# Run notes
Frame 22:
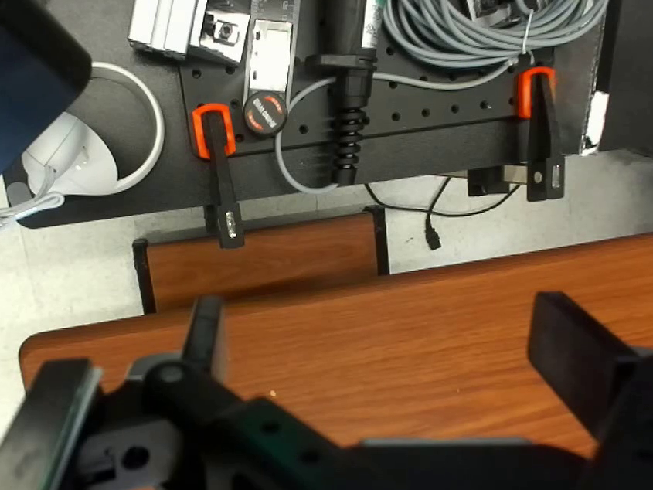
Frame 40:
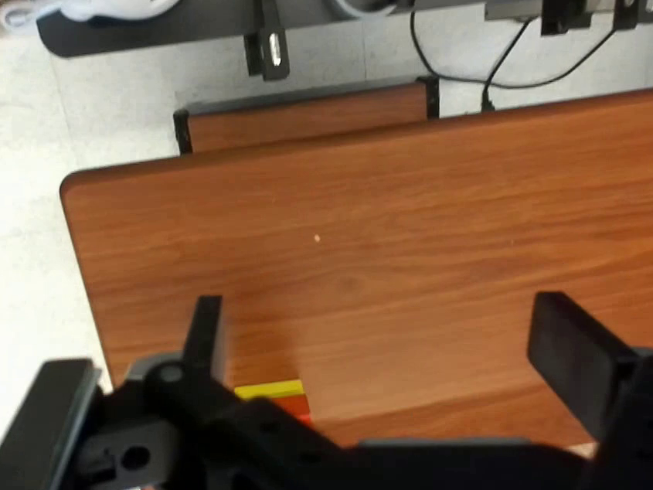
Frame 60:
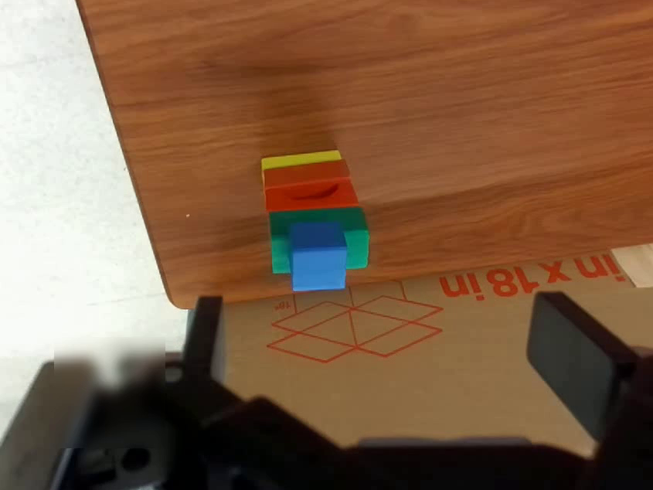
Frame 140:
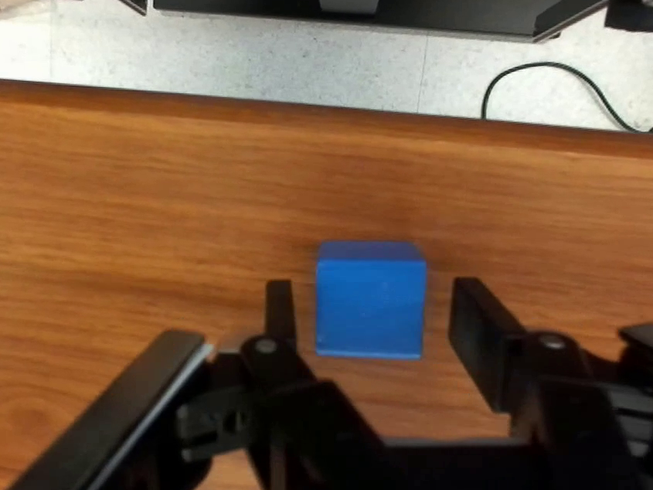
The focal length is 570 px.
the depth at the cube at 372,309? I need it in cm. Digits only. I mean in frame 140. 16.7
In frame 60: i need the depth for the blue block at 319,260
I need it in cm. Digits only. 32.0
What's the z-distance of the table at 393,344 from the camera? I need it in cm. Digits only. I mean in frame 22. 49.4
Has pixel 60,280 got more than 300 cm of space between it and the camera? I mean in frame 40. No.
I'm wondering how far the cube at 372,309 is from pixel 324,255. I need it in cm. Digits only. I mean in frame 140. 2.1
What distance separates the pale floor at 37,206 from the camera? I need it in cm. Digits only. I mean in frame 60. 124.8
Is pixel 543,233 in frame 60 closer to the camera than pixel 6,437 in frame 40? No.
